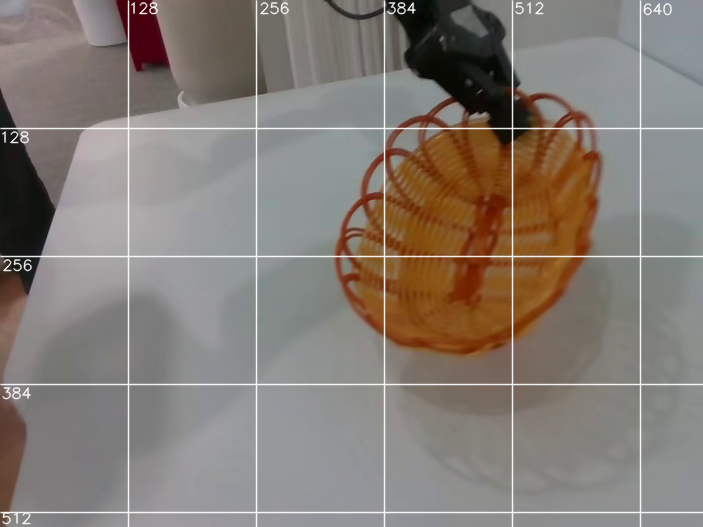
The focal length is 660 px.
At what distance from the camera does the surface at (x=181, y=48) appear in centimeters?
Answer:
I'd say 167.4 centimetres.
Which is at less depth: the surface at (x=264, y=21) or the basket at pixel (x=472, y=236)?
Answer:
I'd say the basket at pixel (x=472, y=236).
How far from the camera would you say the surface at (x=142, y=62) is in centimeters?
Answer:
288.4 centimetres or so.
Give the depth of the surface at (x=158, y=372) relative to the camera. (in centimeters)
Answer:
About 38.5 centimetres from the camera.
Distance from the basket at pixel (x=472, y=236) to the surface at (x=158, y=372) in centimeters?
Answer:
Estimated: 20.5 centimetres.
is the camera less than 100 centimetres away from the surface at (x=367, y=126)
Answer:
yes
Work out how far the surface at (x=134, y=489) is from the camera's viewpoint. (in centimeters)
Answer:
It's roughly 32.0 centimetres from the lens.
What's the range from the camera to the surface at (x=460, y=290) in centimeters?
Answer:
39.8 centimetres or so.
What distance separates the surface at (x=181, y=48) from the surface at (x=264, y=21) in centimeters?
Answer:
Around 25.1 centimetres, point to point.
